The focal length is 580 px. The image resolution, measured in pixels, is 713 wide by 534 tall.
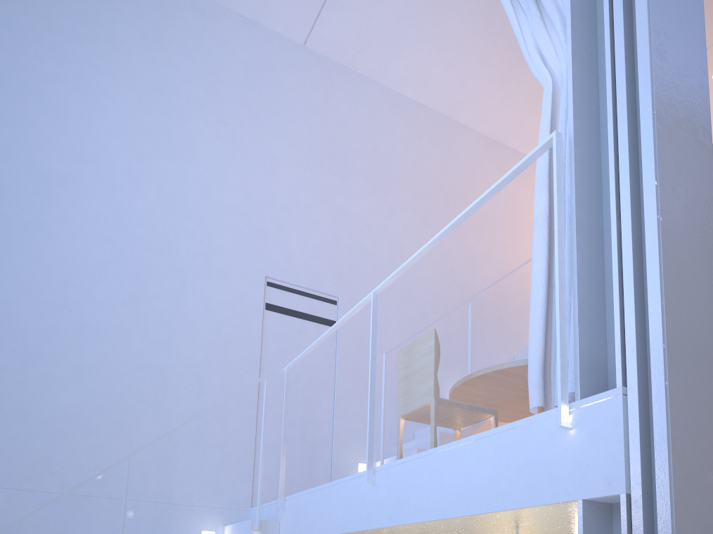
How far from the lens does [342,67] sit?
3.59 meters

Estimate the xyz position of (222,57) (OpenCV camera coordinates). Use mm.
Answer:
(-617, -886, 3230)

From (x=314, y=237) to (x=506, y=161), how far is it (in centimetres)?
151

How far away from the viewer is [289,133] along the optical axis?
3242 millimetres

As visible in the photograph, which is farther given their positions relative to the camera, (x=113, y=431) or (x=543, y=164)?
(x=113, y=431)

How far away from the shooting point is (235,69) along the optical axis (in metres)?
3.24

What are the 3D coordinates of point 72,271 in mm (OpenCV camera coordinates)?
(-1105, 22, 2420)

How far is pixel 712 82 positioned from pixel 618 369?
3.24 meters

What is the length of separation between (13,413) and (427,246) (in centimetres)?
162

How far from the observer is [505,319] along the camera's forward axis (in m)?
3.46

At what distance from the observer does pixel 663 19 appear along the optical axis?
1137 millimetres

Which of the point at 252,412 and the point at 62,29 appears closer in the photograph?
the point at 252,412

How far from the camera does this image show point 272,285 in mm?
2828

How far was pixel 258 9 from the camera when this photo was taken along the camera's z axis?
11.1ft

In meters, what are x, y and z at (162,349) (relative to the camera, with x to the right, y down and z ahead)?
(-0.80, 0.32, 2.44)

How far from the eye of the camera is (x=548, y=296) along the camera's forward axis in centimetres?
130

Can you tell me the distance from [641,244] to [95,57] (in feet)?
8.41

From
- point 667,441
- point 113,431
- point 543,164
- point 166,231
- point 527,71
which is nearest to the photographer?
point 667,441

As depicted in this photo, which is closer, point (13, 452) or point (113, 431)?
point (13, 452)

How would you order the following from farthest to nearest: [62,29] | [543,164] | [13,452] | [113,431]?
[62,29], [113,431], [13,452], [543,164]

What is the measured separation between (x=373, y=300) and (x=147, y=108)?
1.71 meters

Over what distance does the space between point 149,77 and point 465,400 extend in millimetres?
2012

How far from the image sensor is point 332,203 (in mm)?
3192
